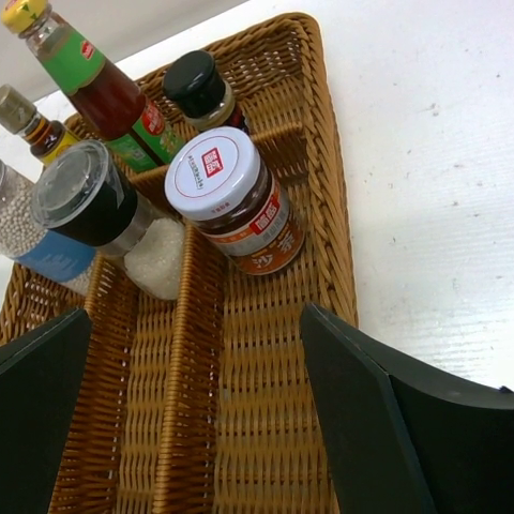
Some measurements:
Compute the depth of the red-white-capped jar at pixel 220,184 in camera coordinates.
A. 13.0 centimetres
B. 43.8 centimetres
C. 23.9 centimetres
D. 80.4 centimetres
C.
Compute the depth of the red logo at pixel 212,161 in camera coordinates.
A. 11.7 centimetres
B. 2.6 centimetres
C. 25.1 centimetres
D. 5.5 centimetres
C.
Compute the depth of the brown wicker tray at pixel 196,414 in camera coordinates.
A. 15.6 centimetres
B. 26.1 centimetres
B.
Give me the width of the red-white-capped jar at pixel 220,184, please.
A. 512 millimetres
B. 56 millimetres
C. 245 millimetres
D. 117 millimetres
B.
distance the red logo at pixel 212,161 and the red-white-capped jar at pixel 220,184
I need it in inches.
0.8 inches
